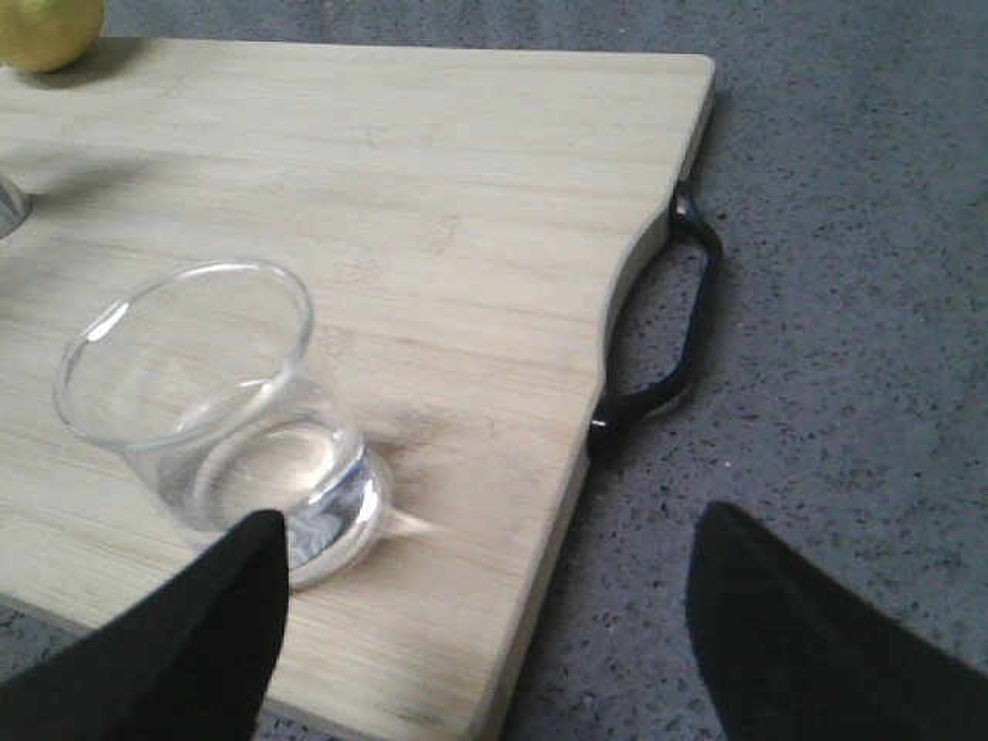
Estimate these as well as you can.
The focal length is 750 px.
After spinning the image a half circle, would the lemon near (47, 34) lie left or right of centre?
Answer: right
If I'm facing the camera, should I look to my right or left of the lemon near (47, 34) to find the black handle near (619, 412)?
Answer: left
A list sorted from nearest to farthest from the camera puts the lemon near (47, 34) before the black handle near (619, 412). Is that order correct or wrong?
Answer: wrong
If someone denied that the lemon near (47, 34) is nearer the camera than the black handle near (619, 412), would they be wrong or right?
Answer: right
